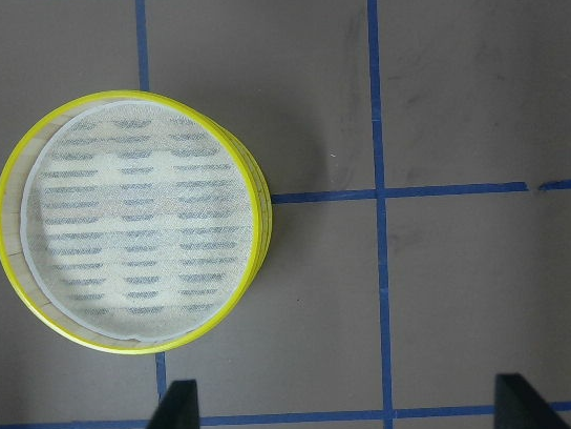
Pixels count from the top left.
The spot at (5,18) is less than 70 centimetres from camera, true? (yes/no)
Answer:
yes
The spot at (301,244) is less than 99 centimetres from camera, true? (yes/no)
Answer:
yes
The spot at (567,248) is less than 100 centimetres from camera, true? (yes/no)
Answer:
yes
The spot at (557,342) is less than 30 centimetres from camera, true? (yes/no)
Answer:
no
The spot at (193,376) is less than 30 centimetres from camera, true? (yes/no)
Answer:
no
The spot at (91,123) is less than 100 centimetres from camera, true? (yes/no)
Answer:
yes
